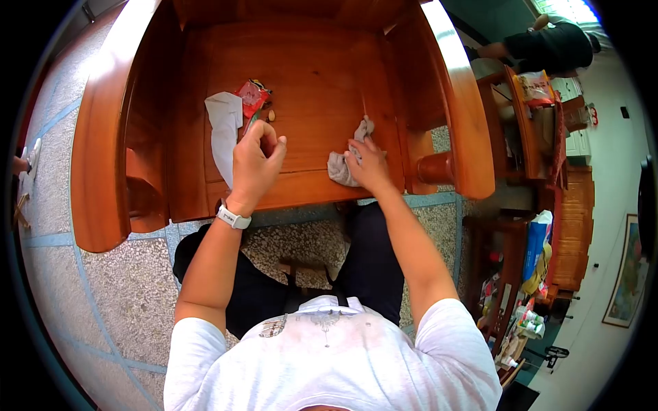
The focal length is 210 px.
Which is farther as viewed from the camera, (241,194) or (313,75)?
(313,75)

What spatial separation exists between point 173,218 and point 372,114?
54.0 cm

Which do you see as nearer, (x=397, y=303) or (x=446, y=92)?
(x=446, y=92)

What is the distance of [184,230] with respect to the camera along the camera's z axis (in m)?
0.684

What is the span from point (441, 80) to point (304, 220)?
27.53 inches

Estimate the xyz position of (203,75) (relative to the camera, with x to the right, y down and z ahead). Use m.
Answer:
(-0.311, -0.318, 0.356)

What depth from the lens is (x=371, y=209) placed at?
514 mm

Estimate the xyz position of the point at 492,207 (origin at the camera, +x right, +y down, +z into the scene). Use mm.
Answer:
(1290, -8, 1356)

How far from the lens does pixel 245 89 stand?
0.387m

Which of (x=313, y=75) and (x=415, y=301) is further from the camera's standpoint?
(x=313, y=75)

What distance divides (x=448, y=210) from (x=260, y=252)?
1071 millimetres

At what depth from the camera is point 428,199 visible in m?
1.079

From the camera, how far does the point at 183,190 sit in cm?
36.6

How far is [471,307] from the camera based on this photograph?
128.7cm

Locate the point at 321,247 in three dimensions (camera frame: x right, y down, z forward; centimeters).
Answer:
(-4.9, 16.8, 88.9)

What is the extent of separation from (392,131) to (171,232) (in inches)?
34.75

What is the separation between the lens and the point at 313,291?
1.873ft

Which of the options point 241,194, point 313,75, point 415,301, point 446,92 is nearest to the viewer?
point 241,194

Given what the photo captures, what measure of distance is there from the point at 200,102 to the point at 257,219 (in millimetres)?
520

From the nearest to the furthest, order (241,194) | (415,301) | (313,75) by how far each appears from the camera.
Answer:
(241,194), (415,301), (313,75)

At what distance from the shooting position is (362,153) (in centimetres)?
43.1

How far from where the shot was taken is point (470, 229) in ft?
4.067

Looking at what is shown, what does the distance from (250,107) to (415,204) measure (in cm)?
91.3
